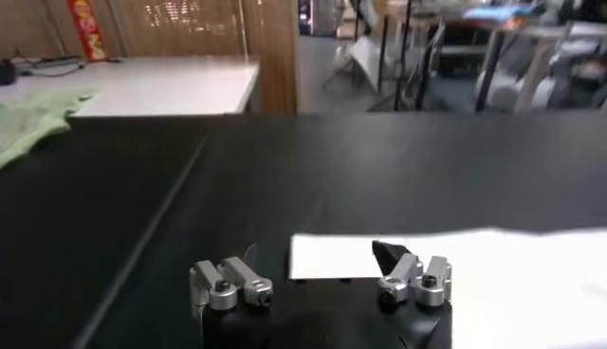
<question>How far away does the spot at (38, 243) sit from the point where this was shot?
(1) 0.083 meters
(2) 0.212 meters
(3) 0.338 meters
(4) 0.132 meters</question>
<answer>3</answer>
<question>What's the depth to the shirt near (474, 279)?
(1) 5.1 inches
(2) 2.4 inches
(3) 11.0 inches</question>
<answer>3</answer>
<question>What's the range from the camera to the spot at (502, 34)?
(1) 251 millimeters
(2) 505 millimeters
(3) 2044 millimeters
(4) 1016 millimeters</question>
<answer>3</answer>
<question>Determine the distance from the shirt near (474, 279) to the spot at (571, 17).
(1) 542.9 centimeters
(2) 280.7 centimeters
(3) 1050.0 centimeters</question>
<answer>2</answer>
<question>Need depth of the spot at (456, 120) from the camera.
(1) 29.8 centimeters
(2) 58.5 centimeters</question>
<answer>2</answer>
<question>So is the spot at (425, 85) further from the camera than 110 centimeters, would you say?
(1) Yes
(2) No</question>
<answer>1</answer>
